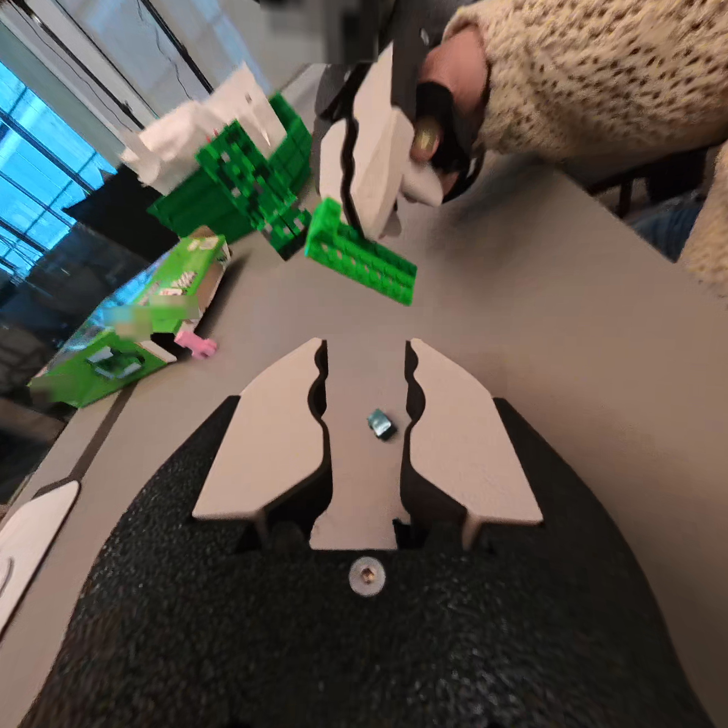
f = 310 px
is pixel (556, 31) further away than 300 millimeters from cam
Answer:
no
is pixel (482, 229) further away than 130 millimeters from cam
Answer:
yes
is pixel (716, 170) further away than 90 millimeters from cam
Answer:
yes
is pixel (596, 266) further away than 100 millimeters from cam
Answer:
yes
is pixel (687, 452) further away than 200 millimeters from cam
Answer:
no
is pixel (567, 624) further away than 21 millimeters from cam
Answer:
yes
